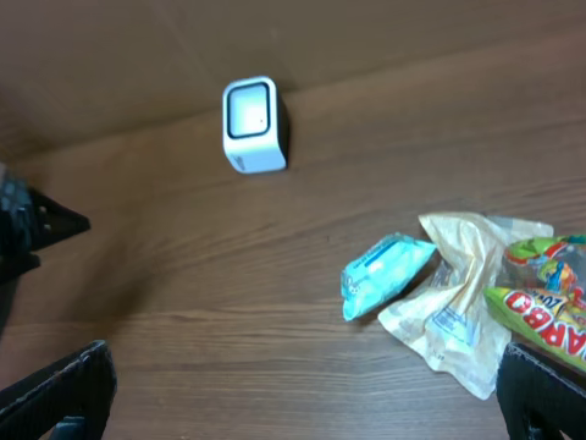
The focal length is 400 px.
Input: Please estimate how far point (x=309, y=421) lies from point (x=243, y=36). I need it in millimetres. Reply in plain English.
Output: Going straight from point (x=309, y=421) to point (x=243, y=36) covers 548 mm.
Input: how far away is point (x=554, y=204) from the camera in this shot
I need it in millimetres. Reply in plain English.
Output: Along the camera's viewing axis, point (x=554, y=204) is 461 mm out.
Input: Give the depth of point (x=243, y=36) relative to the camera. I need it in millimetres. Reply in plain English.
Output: The camera sees point (x=243, y=36) at a depth of 612 mm.
